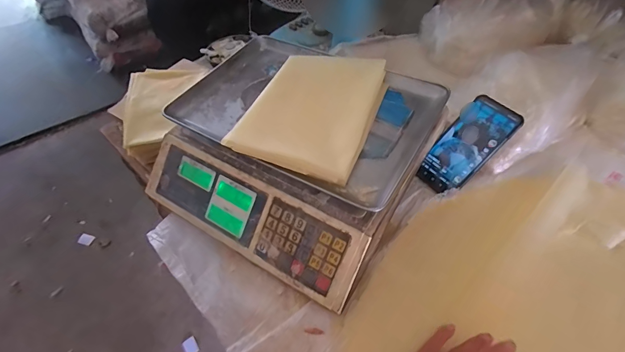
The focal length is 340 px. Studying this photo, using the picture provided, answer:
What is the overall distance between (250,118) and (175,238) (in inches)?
7.80

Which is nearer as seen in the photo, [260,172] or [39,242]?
[260,172]

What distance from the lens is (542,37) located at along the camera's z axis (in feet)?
2.367

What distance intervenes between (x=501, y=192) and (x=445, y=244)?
4.89 inches

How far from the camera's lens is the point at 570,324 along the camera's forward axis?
369 millimetres

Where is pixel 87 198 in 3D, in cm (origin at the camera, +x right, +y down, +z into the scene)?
(-75.8, 7.4, 114.4)

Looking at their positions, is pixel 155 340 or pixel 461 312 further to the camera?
pixel 155 340

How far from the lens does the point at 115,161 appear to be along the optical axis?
3.729 feet

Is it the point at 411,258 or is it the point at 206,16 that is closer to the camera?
the point at 411,258

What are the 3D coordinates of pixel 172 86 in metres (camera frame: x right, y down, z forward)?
(-0.286, -0.184, 0.698)

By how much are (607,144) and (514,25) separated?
264mm

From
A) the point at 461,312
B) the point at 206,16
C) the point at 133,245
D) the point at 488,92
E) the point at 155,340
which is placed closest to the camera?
the point at 461,312

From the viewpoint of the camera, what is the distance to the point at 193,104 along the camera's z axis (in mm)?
491

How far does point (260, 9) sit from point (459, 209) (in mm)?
1407

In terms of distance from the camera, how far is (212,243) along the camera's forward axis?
46.9 cm

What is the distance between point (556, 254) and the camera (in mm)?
433

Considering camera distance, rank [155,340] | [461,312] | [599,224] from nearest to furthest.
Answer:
[461,312] < [599,224] < [155,340]

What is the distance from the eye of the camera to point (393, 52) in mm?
671

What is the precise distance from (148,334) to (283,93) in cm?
76.9

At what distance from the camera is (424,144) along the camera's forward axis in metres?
0.442

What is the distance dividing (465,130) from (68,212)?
1173mm

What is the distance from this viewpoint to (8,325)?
88.2 cm

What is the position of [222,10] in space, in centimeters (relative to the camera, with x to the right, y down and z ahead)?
(-31.9, -59.2, 121.3)
